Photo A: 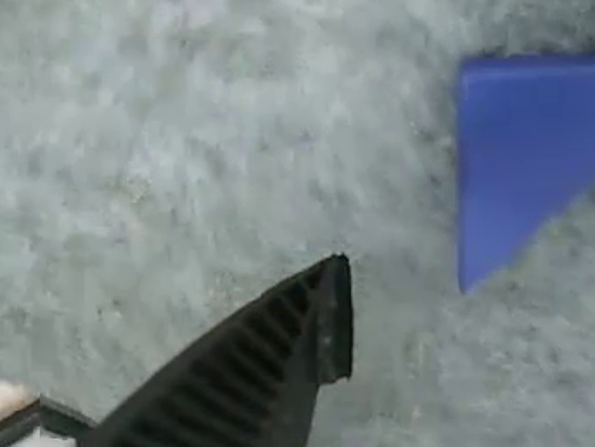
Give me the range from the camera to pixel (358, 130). 6.1 inches.
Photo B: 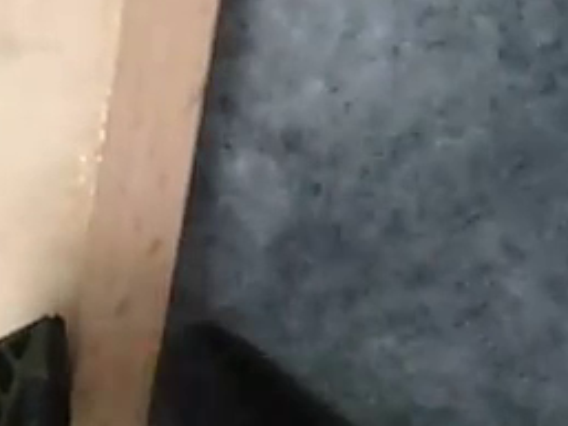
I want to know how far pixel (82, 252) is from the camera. 4.7 inches.
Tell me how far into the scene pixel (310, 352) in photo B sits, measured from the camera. 5.2 inches.
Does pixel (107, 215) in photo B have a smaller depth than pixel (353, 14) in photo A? Yes.
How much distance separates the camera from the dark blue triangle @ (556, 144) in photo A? 5.6 inches.
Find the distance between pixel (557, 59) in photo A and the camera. 5.5 inches.
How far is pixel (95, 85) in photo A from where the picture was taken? 6.2 inches.
